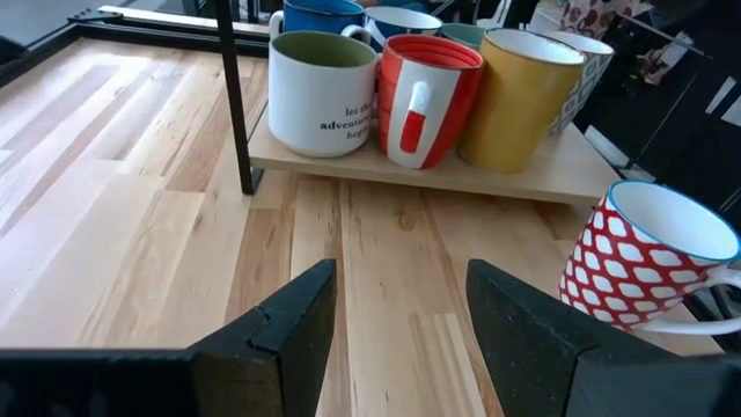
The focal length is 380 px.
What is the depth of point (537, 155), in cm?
42.9
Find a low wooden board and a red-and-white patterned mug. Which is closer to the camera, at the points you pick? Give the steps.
Low wooden board: pixel (570, 175), depth ≈ 40.8 cm
Red-and-white patterned mug: pixel (657, 247), depth ≈ 23.9 cm
Comparison: 23.9 < 40.8
Closer to the camera: red-and-white patterned mug
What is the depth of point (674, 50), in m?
2.164
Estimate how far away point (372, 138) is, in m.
0.394
